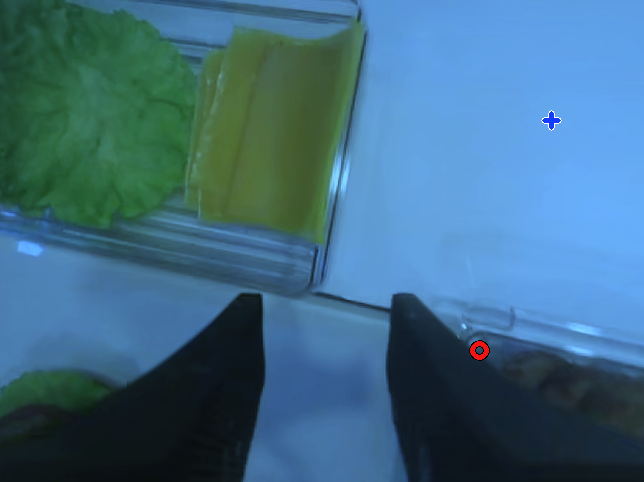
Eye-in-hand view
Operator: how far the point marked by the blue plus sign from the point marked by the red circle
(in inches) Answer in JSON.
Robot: {"answer_in": 5.1}
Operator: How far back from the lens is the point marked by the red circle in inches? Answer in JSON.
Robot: {"answer_in": 10.2}
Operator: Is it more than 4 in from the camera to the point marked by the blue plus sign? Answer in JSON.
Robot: {"answer": true}
